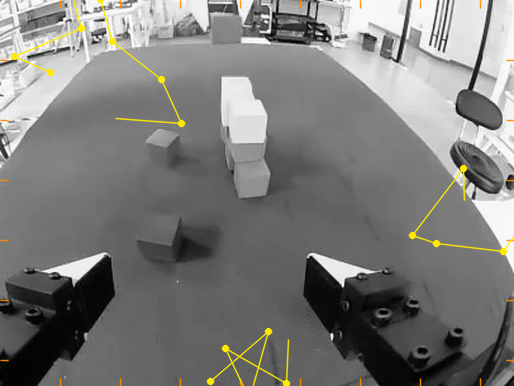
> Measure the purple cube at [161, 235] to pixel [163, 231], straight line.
0.4 cm.
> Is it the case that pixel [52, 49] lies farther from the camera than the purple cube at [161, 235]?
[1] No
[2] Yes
2
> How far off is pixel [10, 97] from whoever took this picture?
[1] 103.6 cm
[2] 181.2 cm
2
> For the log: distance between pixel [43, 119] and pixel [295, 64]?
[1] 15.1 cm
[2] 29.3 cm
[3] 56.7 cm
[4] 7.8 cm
3
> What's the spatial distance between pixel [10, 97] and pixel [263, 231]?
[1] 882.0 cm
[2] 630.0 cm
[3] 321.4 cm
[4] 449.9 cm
3
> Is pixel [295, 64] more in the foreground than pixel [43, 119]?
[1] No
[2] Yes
1
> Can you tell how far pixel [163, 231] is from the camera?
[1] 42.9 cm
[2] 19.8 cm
2
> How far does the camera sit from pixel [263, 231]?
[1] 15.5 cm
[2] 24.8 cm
2
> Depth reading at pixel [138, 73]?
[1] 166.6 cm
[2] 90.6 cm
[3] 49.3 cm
3
